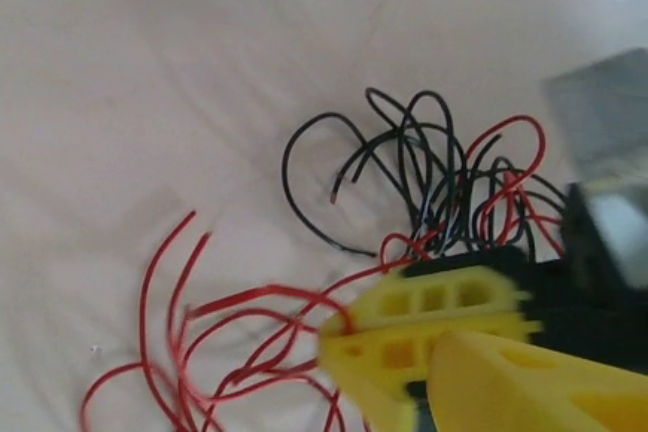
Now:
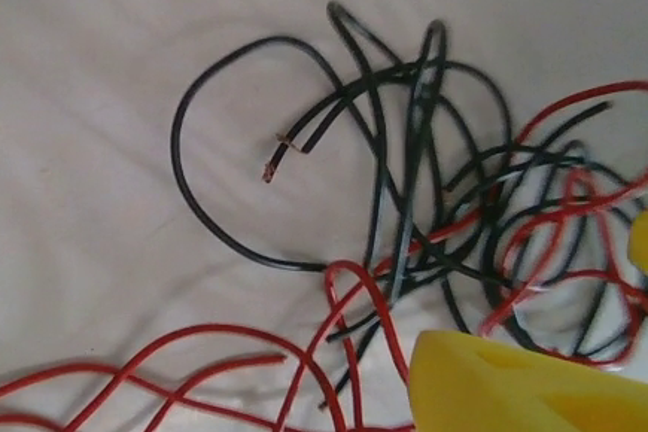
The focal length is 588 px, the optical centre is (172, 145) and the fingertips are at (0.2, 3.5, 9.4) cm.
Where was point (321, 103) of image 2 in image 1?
[355, 154]
